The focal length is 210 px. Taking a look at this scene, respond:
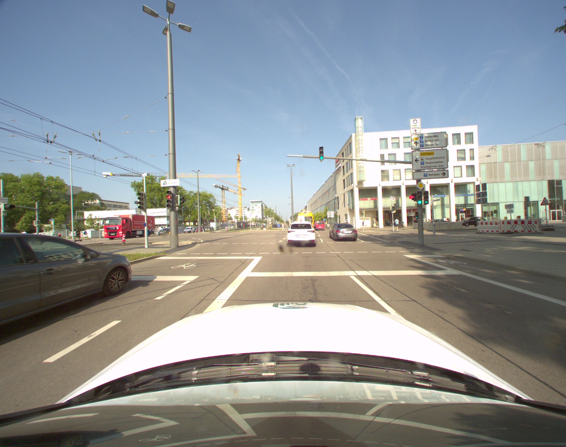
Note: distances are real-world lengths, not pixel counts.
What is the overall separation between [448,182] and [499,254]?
46.8 m

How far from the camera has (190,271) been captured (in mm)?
6810

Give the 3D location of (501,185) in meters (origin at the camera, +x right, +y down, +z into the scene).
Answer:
(48.47, -8.21, 47.92)

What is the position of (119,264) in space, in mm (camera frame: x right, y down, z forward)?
(-3773, 947, 4761)

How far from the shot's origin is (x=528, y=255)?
7.83 metres

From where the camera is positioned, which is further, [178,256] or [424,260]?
[178,256]

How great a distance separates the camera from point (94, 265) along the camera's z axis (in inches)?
166

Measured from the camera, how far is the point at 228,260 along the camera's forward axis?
343 inches

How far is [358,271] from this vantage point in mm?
6454

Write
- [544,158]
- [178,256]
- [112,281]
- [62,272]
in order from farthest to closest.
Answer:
[544,158], [178,256], [112,281], [62,272]

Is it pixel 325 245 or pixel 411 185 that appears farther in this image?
pixel 411 185

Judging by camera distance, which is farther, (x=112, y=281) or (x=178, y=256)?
(x=178, y=256)

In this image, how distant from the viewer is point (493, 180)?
47997 mm

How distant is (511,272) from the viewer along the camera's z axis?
6057mm

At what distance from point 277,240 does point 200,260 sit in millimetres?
9829

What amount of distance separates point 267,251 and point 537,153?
69589 mm

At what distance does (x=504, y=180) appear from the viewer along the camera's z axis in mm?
47778

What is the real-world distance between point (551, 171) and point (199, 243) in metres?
73.5

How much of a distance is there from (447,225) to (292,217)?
29290 mm

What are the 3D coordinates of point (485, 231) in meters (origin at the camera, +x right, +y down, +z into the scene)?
(17.32, 0.77, 18.51)

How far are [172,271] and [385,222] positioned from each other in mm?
57683

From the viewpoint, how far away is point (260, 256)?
9586 mm

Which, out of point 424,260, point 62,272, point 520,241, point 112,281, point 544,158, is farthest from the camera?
point 544,158
